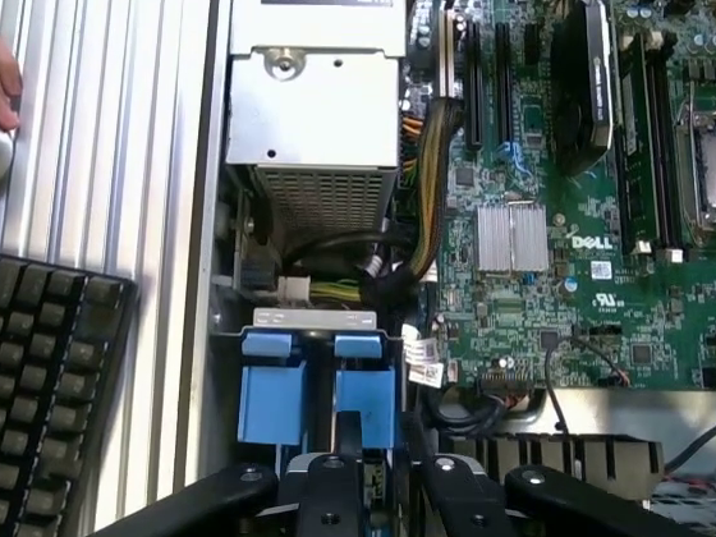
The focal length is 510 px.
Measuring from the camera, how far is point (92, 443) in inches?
12.16

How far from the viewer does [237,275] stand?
0.646 feet

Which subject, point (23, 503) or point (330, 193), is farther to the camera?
point (23, 503)

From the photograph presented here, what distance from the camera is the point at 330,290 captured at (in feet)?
0.816

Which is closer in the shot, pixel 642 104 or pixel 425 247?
pixel 425 247

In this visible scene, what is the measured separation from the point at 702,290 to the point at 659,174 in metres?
0.081

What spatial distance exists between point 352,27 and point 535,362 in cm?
22.8

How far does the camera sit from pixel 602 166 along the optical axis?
1.126 ft

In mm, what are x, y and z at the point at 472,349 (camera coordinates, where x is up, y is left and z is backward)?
(-51, -72, -319)

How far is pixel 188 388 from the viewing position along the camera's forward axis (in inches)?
6.43

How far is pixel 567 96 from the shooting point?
31.2 centimetres

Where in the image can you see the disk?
(363, 403)

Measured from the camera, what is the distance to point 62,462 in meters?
0.295

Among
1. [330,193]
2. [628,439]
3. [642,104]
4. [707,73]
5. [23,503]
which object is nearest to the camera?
[330,193]

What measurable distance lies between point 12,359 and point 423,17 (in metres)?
0.351

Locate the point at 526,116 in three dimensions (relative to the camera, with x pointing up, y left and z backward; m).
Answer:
(0.103, -0.115, -0.347)

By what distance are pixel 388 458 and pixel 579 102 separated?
0.230 m

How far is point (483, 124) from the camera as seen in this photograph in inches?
13.55
